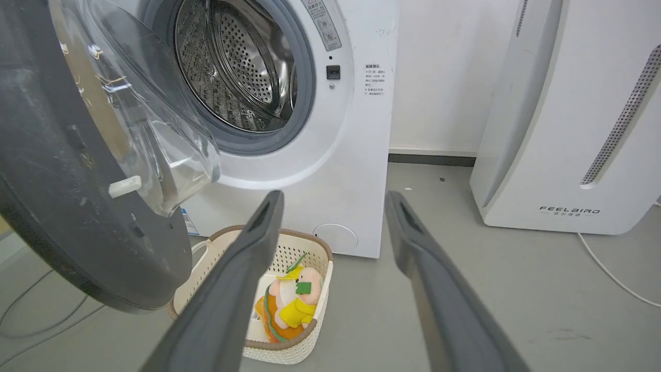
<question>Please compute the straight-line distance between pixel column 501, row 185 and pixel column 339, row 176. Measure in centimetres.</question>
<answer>About 44.7 cm</answer>
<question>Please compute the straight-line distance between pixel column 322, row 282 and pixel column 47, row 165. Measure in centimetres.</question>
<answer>About 43.3 cm</answer>
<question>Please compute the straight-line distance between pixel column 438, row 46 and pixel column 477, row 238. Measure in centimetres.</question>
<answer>About 57.7 cm</answer>
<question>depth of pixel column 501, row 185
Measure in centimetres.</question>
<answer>About 64.6 cm</answer>
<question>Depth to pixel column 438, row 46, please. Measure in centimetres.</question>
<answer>About 75.4 cm</answer>
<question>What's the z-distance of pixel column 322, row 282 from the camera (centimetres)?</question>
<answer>About 49.0 cm</answer>
